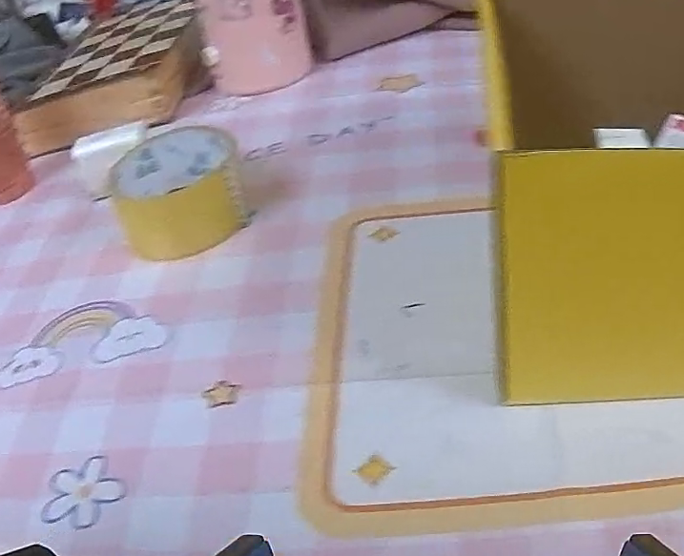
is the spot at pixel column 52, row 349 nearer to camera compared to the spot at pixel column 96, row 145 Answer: Yes.
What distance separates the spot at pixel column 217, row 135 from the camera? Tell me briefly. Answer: About 44.2 centimeters from the camera.
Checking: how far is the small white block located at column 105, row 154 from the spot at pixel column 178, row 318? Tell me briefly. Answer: Best guess: 16.5 centimeters.
